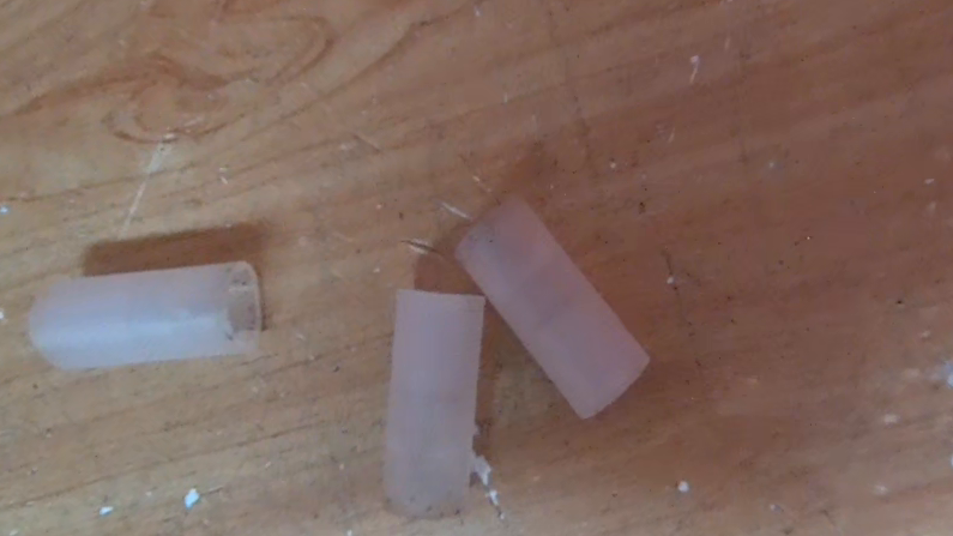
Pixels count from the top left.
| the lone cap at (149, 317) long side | 3.9cm. |
